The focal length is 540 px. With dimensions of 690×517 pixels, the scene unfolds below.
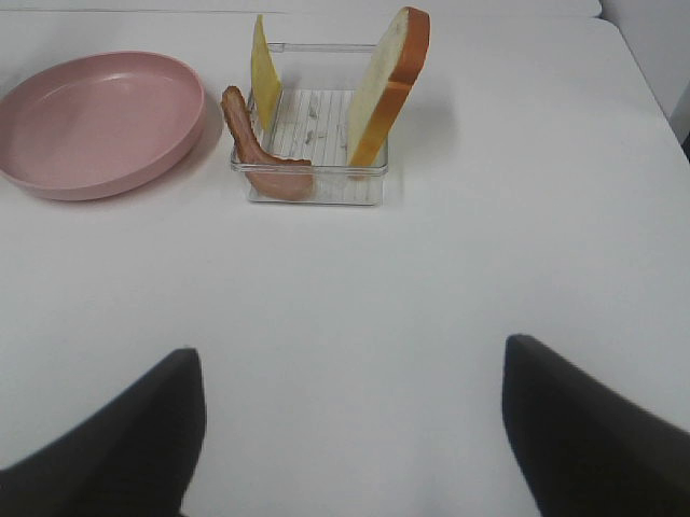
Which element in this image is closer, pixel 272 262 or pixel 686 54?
pixel 272 262

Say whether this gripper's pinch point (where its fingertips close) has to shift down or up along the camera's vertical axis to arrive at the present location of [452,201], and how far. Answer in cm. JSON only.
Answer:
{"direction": "up", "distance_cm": 6.4}

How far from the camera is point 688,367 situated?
37.3 cm

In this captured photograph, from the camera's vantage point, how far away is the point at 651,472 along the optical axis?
68 millimetres

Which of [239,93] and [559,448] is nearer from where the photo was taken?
[559,448]

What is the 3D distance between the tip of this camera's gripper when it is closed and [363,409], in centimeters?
25.2

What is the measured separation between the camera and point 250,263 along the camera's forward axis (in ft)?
1.440

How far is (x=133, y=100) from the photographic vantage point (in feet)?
1.866

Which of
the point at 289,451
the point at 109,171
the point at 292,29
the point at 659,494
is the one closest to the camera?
the point at 659,494

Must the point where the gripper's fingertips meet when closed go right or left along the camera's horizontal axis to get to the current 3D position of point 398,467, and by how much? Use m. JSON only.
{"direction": "right", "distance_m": 0.033}

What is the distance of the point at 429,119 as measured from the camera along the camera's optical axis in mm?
551

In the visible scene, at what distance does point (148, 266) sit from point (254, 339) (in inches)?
4.57

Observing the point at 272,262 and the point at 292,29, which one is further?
the point at 292,29

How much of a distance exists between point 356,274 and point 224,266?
107 millimetres

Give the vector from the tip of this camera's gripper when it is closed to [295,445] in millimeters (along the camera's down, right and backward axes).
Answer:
(101, -31, -225)

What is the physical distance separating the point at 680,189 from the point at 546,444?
1.534 ft

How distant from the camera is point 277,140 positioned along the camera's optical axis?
53.5cm

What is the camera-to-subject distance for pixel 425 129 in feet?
1.774

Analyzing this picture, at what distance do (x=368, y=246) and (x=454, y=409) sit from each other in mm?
150

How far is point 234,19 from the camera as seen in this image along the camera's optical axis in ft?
2.231

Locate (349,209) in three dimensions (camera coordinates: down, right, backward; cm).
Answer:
(-2.6, 0.4, -47.5)

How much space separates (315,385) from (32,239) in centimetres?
27.8

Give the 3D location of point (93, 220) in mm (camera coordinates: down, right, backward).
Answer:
(-16, -219, -473)

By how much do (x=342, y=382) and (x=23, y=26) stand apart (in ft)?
2.052

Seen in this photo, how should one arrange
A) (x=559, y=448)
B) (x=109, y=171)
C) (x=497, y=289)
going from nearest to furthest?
(x=559, y=448) < (x=497, y=289) < (x=109, y=171)

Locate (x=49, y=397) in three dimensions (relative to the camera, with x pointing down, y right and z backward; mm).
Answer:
(108, -201, -370)

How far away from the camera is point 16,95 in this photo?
0.545 m
